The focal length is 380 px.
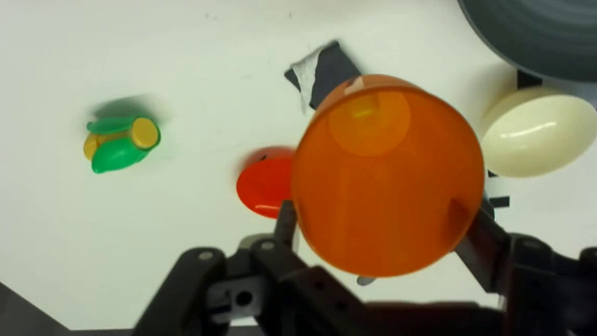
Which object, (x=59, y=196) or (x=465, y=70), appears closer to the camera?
(x=465, y=70)

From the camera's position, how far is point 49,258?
54.6cm

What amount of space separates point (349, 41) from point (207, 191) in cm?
22.6

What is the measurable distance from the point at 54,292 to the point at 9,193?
264 millimetres

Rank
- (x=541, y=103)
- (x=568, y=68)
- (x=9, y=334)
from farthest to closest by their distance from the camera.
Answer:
(x=9, y=334) → (x=541, y=103) → (x=568, y=68)

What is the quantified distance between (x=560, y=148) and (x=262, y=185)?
266mm

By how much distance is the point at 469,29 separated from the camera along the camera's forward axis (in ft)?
0.889

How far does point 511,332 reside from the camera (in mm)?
76

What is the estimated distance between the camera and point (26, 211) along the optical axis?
1.522 feet

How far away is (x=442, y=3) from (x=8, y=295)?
6.023 feet

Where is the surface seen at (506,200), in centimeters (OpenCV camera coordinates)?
(21.9, 3.4, 39.9)

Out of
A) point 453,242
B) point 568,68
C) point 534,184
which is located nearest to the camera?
point 453,242

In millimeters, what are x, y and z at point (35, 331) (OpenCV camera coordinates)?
(-993, 616, 1439)

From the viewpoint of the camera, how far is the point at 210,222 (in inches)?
18.01

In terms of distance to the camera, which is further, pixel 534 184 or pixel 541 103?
pixel 534 184

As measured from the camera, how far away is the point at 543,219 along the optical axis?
41.9cm

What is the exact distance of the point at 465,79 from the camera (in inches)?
11.80

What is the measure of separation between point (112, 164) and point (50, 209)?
7.67 inches

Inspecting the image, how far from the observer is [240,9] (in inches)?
10.64

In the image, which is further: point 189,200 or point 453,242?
point 189,200

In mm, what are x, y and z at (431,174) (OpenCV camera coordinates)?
(56, 3, 159)

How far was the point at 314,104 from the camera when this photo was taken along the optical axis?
12.57 inches

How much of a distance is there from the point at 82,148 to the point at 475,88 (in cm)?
36.8
